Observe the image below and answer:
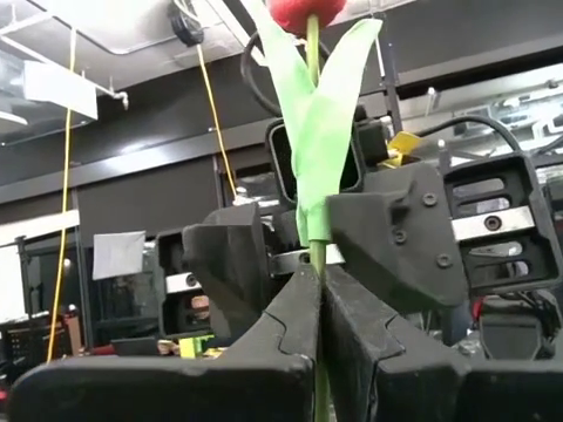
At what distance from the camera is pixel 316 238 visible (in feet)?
0.355

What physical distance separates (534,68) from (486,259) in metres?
3.664

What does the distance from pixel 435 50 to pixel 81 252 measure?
3.584m

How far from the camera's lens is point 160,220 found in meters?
3.489

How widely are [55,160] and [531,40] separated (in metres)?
4.341

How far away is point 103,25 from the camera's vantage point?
282.0 centimetres

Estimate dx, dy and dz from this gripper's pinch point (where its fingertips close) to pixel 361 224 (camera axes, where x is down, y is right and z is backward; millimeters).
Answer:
(-16, 13, -6)

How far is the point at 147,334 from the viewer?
3.534m

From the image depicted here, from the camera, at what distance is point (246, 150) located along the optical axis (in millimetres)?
3344

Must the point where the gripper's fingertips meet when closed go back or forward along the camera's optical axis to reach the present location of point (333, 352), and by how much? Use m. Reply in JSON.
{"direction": "back", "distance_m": 0.021}

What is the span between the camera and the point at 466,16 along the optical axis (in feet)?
9.518

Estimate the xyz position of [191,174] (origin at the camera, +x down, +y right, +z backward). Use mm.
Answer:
(-333, -814, -3456)

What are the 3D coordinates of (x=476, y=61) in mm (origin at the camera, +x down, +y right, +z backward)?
(-1143, 1493, -2866)

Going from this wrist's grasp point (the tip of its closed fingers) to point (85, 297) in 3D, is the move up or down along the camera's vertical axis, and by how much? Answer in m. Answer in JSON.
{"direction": "down", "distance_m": 0.776}

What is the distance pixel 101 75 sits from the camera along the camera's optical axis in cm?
343.4

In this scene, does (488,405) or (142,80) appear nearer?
(488,405)

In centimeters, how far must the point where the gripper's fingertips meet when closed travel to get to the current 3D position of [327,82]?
6.2

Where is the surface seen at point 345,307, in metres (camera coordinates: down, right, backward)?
(0.020, 0.013, -0.077)

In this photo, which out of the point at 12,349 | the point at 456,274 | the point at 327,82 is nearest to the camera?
the point at 327,82

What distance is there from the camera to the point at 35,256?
12.120 feet

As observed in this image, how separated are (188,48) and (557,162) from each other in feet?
10.401

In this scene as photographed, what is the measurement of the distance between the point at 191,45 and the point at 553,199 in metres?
3.026

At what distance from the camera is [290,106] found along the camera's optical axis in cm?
12.4

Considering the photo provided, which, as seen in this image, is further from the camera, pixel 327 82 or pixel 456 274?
pixel 456 274

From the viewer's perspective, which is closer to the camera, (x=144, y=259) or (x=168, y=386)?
(x=168, y=386)

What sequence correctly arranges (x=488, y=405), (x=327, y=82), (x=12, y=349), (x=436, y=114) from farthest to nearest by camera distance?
(x=436, y=114)
(x=12, y=349)
(x=327, y=82)
(x=488, y=405)

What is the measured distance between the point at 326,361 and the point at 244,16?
1861mm
